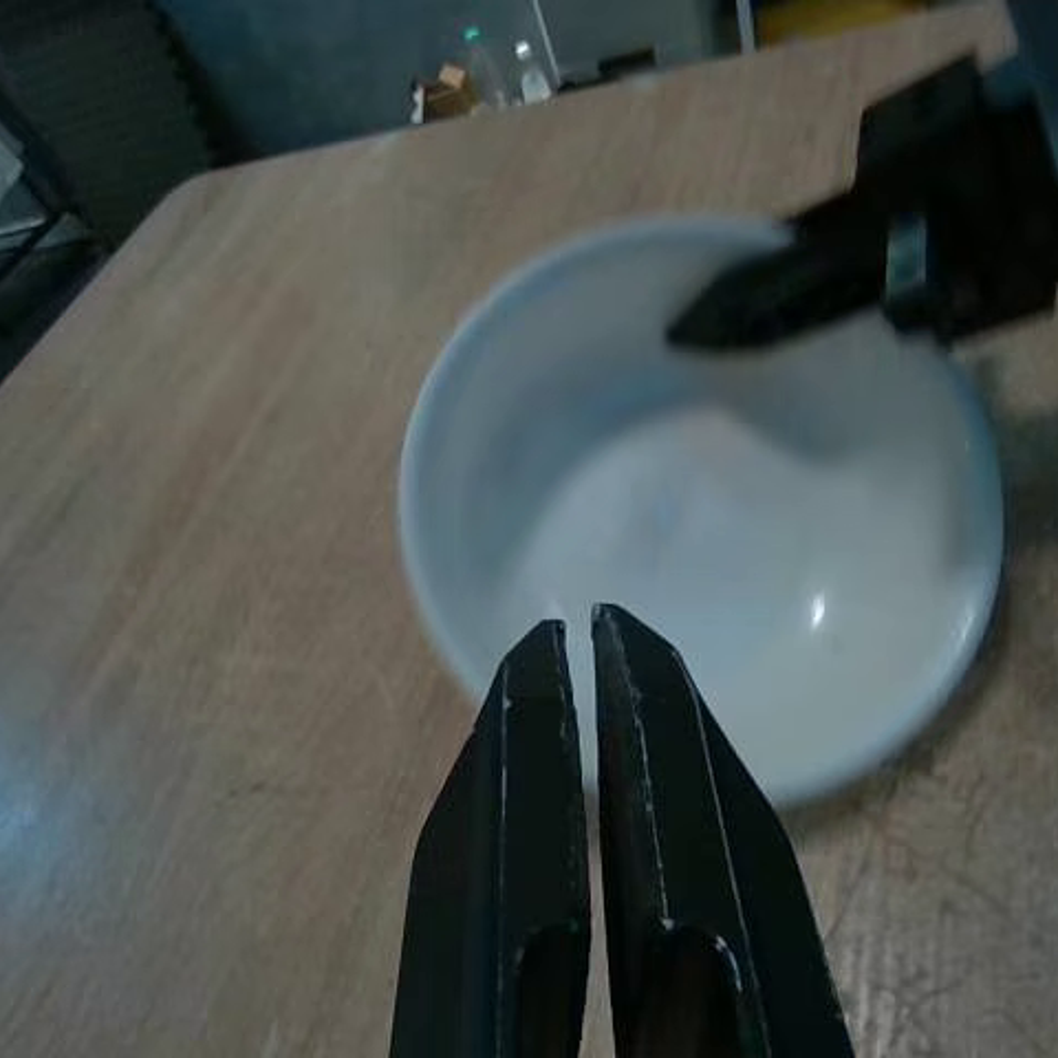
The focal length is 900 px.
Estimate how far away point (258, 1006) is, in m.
0.23
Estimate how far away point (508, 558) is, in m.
0.25
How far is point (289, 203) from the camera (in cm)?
55.3
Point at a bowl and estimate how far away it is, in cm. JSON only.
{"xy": [790, 508], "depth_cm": 24.2}
